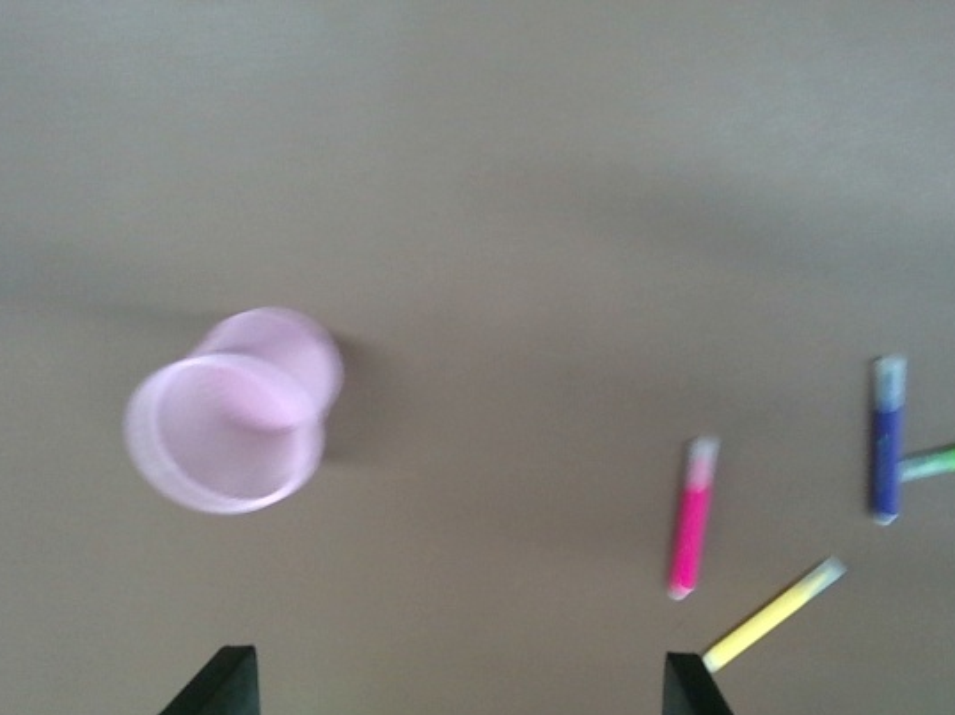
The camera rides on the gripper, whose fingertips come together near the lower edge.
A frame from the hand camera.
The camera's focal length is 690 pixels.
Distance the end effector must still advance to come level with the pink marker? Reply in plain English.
Along the gripper's pointing direction, the pink marker lies ahead of the fingertips by 343 mm.
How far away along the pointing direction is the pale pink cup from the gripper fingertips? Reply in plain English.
Ignoring sideways offset, the pale pink cup is ahead of the fingertips along the gripper's axis by 268 mm.
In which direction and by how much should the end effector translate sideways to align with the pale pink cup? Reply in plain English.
The left/right displacement of the pale pink cup relative to the tool tip is 163 mm to the left.
